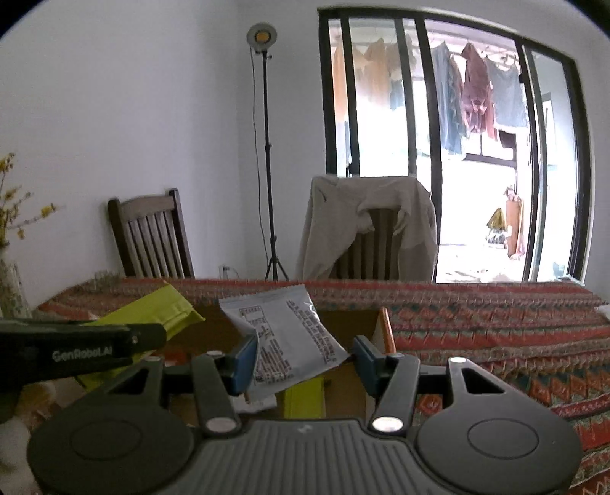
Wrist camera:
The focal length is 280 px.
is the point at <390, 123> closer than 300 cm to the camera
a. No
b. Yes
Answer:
b
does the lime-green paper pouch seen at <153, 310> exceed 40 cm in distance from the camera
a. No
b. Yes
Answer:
a
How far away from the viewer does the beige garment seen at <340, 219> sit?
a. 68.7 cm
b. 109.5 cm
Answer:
b
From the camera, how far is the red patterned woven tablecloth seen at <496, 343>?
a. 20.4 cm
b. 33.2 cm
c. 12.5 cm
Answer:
b
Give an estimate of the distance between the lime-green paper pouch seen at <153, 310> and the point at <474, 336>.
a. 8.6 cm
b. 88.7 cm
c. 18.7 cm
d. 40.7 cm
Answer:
d
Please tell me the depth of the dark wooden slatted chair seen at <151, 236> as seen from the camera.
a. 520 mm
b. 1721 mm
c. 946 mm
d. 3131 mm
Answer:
c
